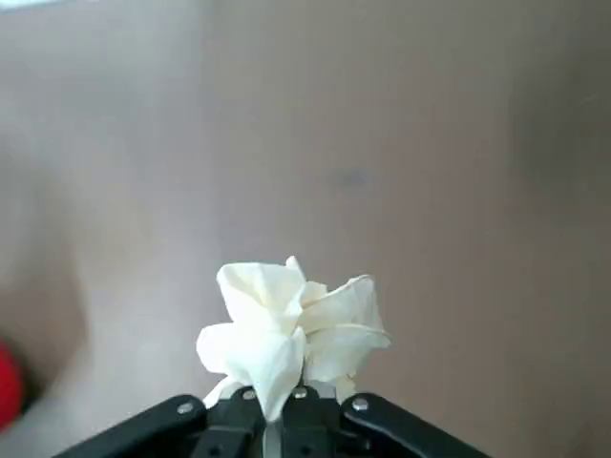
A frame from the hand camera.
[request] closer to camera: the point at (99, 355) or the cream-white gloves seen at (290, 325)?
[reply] The cream-white gloves seen at (290, 325).
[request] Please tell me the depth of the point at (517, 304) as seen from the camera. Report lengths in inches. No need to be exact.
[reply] Maybe 18 in.
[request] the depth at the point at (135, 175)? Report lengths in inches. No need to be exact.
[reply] Depth: 19 in.
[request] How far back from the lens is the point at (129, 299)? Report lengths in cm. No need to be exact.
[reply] Its depth is about 52 cm.
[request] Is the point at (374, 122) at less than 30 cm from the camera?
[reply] No.
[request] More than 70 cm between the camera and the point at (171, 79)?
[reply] No.
